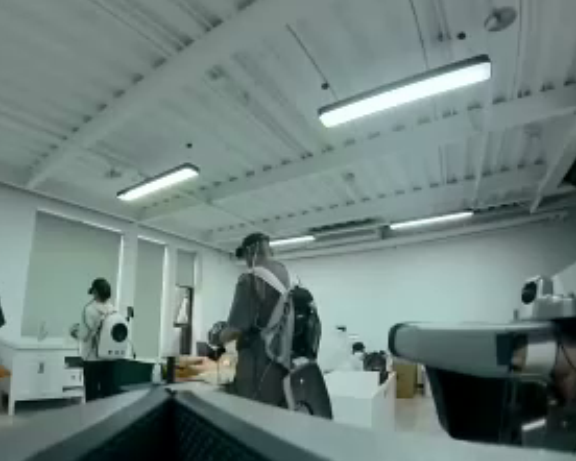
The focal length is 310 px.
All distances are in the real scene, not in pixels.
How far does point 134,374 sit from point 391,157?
397.5 centimetres

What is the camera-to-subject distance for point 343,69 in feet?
7.322

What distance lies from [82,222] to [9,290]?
4.832 feet

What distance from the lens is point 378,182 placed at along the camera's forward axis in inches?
167.83

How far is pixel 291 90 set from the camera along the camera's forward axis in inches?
94.20

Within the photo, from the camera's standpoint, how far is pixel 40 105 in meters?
1.944

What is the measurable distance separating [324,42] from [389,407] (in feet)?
11.531

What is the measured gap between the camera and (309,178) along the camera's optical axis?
4011 mm

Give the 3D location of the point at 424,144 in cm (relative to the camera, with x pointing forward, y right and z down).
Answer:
(301.8, 129.7, -77.7)

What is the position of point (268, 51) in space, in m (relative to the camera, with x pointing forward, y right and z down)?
(1.967, -0.069, -1.179)

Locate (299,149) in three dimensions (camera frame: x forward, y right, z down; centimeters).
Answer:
(328.8, 13.7, -82.8)

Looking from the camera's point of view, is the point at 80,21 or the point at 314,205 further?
the point at 314,205

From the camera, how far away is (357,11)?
1744 millimetres

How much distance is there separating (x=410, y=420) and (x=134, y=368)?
342.5 cm

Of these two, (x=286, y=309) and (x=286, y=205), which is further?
(x=286, y=205)

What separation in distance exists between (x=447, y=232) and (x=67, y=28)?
5.476m

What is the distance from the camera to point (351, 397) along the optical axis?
258.8cm

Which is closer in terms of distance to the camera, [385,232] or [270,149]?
[270,149]

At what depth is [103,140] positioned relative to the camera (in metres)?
2.656

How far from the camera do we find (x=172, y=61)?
182.9 centimetres

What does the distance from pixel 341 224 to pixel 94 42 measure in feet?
14.842

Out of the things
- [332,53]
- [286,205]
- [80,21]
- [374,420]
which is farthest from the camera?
[286,205]

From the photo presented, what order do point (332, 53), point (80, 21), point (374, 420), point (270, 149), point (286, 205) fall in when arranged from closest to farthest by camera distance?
point (80, 21) → point (332, 53) → point (374, 420) → point (270, 149) → point (286, 205)
